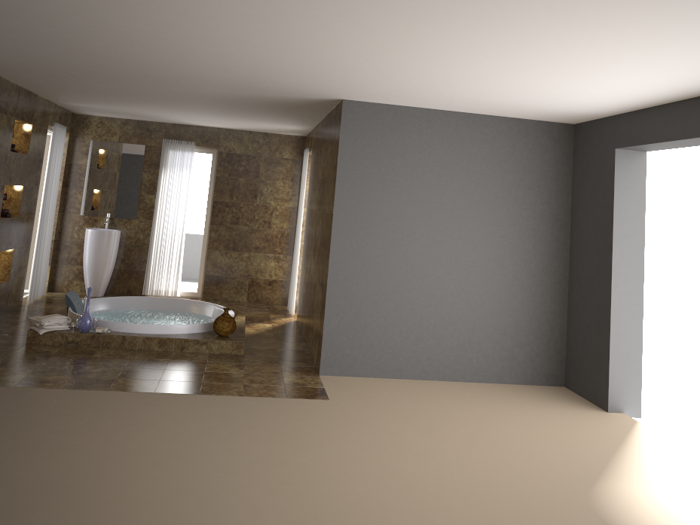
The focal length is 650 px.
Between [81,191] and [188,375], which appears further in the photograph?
[81,191]

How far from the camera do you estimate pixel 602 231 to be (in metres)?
5.85

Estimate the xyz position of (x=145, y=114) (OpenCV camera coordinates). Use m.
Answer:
(-2.77, -1.96, 8.58)

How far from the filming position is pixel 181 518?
133 inches

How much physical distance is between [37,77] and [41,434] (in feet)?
11.8

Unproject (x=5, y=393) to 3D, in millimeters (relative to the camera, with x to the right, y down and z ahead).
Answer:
(-2432, 898, 4908)

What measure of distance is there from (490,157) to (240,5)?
11.8ft

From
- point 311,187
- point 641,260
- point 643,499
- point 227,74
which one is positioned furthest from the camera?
point 311,187

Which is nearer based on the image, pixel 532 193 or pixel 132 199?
pixel 532 193

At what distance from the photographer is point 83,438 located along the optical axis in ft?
13.9

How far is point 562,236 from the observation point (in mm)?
6411

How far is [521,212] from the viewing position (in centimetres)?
632

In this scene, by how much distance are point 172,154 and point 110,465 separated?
6.26 metres

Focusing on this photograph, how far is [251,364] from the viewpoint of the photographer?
6.33 metres

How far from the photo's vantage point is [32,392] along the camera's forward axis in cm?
499

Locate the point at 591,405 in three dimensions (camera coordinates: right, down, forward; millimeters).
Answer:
(2067, 1184, 5977)

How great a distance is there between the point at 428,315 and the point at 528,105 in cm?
213

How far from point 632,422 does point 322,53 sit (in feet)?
12.6

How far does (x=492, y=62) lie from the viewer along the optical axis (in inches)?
159

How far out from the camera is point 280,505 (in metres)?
3.61

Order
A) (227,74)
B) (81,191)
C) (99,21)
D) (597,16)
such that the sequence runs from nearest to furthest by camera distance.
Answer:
(597,16) → (99,21) → (227,74) → (81,191)

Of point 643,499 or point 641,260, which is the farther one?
point 641,260

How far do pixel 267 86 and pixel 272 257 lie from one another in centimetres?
450
